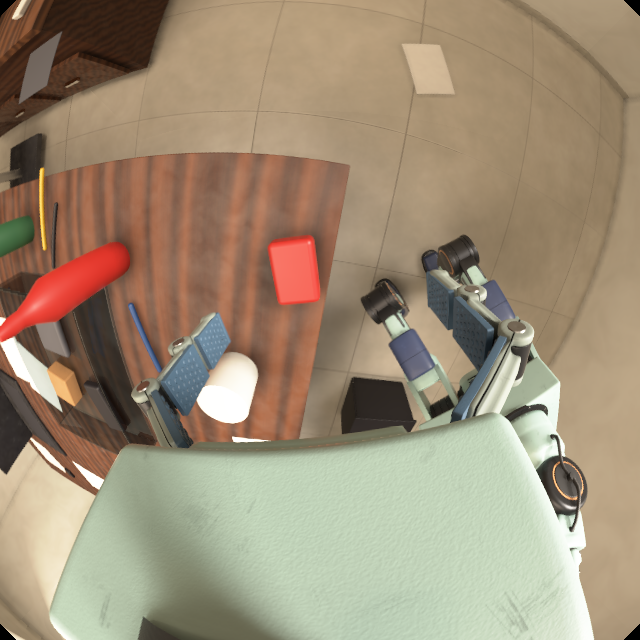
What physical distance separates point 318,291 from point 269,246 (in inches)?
3.49

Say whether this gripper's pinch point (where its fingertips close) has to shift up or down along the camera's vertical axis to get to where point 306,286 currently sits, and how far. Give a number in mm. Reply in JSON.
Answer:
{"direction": "up", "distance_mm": 37}

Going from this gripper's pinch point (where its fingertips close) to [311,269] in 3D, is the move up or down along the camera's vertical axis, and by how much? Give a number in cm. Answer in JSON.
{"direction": "up", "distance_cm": 5.7}

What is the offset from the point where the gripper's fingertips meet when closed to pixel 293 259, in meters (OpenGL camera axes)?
(-0.035, 0.069, -0.161)

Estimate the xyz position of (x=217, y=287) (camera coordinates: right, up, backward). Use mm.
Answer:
(-159, 50, -389)

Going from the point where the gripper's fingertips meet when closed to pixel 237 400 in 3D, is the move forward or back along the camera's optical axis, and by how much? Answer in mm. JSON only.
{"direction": "forward", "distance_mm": 206}

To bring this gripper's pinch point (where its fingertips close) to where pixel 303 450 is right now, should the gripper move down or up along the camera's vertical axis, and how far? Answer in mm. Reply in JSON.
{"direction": "down", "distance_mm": 32}

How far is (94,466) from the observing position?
2.873 feet

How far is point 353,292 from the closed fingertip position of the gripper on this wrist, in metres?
1.047

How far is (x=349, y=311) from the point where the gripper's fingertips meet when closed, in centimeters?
108.6

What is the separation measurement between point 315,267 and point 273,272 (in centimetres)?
5.6

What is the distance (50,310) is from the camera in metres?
0.207

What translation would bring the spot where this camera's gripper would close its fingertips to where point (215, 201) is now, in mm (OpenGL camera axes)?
(-146, 157, -155)

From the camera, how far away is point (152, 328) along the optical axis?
431 mm

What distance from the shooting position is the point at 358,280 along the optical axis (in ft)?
3.838

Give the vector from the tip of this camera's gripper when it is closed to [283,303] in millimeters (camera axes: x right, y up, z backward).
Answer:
(-51, 15, -192)

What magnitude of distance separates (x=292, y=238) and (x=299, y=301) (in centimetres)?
8.6

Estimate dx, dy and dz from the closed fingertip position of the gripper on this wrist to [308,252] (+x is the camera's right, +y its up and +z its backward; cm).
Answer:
(-1.6, 7.7, -15.6)

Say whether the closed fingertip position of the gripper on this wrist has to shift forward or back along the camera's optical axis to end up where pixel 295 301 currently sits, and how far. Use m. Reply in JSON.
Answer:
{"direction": "forward", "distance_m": 0.190}

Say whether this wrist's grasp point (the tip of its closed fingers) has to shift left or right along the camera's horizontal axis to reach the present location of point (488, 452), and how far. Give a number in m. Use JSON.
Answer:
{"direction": "right", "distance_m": 0.027}
